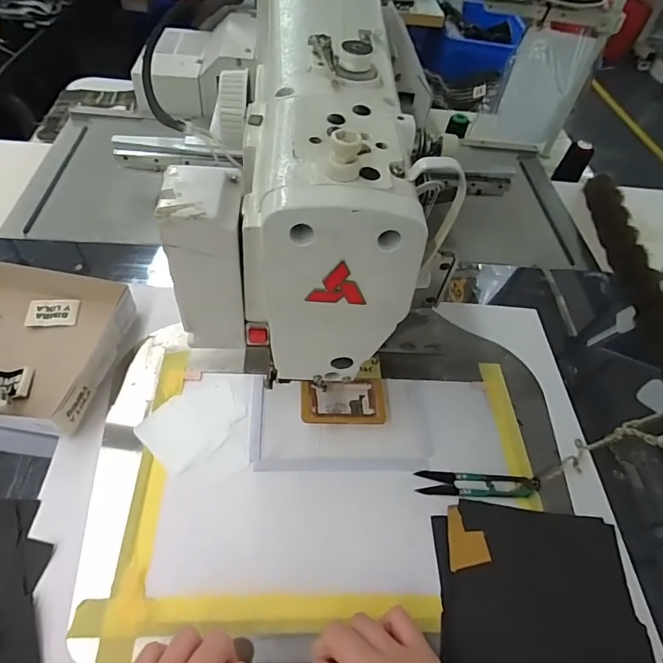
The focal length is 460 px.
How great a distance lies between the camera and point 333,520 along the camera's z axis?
40.2cm

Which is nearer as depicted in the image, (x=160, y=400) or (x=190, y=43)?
(x=160, y=400)

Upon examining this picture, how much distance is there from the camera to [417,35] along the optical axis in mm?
1596

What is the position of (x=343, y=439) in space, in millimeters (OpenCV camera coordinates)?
(11, 104, 444)

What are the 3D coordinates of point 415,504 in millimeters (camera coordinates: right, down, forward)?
(74, 154, 414)

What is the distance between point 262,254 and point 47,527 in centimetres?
29.0

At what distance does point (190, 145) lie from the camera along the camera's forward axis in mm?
597

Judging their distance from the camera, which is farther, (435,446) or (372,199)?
(435,446)

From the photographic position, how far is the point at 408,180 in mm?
270

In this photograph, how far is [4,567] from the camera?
13.38 inches

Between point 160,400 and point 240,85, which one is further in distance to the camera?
point 160,400

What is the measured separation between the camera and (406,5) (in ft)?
5.227

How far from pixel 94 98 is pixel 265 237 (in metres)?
0.965

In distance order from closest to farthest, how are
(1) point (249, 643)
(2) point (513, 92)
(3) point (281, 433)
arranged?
1. (1) point (249, 643)
2. (3) point (281, 433)
3. (2) point (513, 92)

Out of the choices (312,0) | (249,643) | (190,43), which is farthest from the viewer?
(190,43)

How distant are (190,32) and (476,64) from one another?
1.213 m

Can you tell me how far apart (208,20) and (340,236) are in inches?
31.91

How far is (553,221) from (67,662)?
768 mm

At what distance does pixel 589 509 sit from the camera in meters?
0.430

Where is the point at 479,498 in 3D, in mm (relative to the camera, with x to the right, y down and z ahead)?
(133, 149, 420)

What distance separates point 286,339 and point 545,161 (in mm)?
973

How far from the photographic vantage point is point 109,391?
437mm

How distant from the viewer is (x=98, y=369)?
1.408ft
